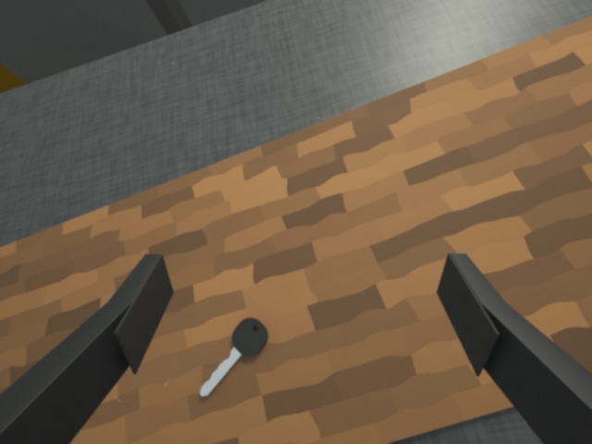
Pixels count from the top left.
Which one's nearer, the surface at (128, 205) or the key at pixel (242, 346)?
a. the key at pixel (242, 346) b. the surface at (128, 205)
a
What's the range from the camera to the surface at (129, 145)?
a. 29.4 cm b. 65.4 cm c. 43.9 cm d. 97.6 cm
a
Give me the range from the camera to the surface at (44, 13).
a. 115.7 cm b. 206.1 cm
b
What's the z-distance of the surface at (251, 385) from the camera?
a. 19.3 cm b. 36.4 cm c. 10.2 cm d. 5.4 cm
a
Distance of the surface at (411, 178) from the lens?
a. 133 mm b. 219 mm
b
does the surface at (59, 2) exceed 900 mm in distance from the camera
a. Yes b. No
a
